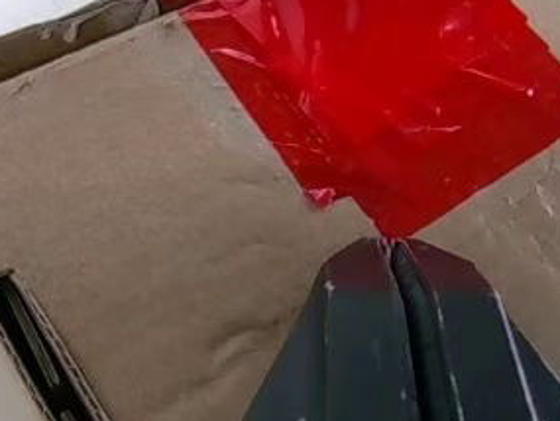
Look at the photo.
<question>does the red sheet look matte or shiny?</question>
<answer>shiny</answer>
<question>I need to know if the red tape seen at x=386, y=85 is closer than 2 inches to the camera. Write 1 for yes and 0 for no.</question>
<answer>0</answer>
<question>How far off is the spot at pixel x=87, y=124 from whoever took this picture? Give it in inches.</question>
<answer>4.4</answer>
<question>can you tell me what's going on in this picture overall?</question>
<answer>a dark gripper comes in from the bottom with its tips close to the corner of a red plastic-looking sheet. the sheet lies over brown cardboard, and there's a dark gap with a corrugated edge at the lower left.</answer>
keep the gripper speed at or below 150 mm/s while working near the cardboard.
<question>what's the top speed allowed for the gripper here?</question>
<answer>150 mm/s</answer>
